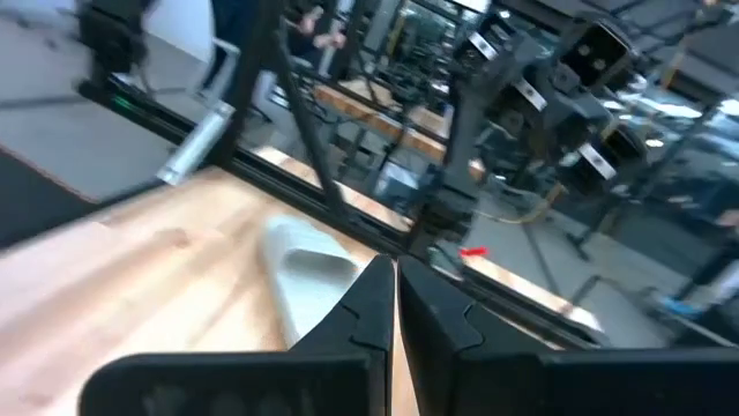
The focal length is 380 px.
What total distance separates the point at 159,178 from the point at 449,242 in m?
0.443

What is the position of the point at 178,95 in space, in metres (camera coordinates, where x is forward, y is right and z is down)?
(3.077, -1.552, -0.898)

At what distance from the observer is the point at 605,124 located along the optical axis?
294 millimetres

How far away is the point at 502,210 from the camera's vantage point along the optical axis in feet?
14.170

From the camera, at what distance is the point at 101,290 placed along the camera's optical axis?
1.108 ft

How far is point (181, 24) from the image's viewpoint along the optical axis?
3839mm

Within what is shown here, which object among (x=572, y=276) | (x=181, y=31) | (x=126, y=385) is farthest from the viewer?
(x=181, y=31)

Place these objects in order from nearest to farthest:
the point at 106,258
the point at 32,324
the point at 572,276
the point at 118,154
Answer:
the point at 32,324
the point at 106,258
the point at 118,154
the point at 572,276

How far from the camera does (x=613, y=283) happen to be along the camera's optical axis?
380.0 centimetres

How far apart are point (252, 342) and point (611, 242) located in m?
4.853

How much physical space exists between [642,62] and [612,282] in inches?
168.80

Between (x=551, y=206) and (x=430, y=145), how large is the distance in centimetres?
361.2

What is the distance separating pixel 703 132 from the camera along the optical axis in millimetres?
3685

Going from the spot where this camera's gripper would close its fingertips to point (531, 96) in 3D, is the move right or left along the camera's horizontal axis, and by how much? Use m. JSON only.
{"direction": "right", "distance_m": 0.135}

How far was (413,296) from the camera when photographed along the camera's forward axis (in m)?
0.083

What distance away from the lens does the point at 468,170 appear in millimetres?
554

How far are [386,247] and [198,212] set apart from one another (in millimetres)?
286

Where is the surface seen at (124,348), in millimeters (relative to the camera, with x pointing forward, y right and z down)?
(302, -197, 116)

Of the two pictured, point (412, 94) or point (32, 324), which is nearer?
point (32, 324)

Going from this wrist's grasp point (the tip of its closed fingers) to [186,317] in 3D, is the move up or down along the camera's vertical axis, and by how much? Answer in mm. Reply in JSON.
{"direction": "down", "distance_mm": 87}

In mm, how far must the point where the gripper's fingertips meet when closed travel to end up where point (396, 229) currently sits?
559

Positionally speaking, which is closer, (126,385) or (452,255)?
(126,385)

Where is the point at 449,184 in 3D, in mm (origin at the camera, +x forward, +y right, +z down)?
(544, 119, -30)

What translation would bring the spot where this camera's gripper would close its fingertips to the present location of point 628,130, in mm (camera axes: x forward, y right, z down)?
(188, 198, -78)

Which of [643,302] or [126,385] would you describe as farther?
[643,302]

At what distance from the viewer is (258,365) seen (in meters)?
0.035

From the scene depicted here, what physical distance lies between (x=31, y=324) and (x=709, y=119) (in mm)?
5009
